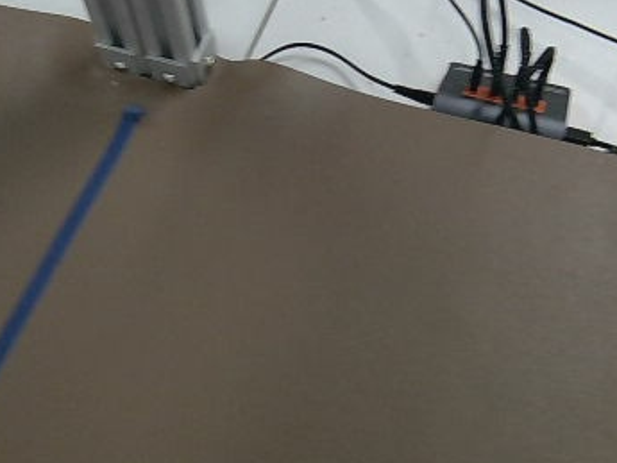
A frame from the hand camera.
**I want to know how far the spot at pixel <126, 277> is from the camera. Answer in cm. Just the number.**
46.9

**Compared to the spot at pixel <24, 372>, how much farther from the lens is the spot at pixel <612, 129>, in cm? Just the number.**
12.3

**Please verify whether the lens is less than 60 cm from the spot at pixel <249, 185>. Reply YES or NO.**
YES

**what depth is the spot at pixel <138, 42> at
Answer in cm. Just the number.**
50.9

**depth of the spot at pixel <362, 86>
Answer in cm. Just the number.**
61.1

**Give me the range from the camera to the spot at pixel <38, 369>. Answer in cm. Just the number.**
44.8

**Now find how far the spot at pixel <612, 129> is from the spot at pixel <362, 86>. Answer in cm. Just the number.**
18.1

